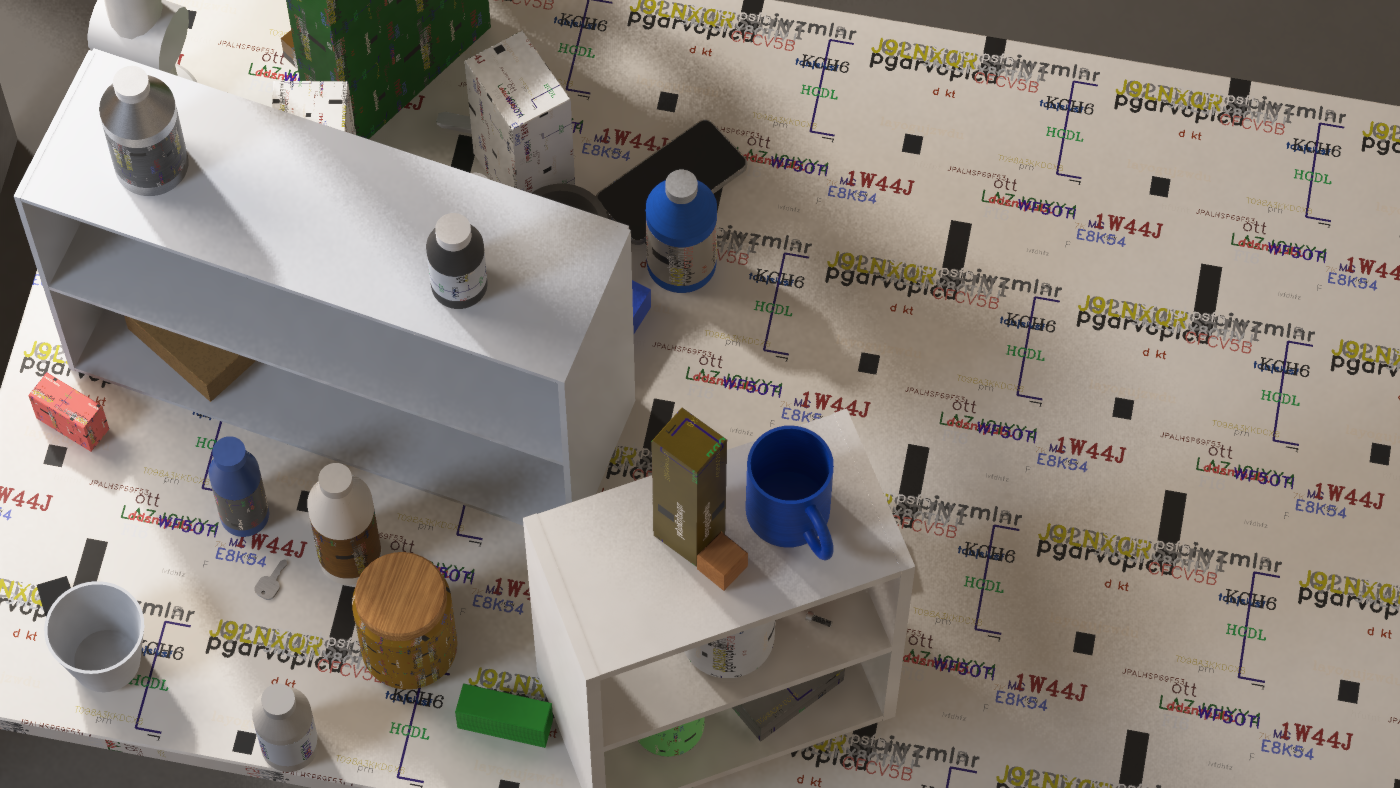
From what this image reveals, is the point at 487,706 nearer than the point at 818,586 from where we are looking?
No

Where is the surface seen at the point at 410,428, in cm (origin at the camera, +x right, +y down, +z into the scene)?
(-27.5, 3.3, 368.3)

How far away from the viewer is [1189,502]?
3659 mm

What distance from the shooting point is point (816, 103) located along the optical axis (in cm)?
384.8

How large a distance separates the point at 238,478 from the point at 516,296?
354 millimetres

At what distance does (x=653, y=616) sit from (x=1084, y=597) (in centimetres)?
55.3

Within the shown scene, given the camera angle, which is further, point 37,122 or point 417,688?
point 37,122

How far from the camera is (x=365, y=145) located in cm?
343.2

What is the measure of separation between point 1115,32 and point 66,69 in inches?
48.74

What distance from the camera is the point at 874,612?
341.5cm

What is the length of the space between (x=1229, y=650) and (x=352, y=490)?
0.82m

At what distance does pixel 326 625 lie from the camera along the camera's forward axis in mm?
3601

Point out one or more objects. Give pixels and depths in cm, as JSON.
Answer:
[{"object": "cup", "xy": [96, 634], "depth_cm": 359.2}, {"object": "box", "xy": [69, 411], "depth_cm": 364.0}]

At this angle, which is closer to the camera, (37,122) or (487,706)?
(487,706)

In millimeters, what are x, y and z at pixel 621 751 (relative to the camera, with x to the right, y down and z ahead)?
(-72, 326, 3534)

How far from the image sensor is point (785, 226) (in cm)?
378.7

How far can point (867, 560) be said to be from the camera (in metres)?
3.25

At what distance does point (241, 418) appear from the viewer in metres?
3.69
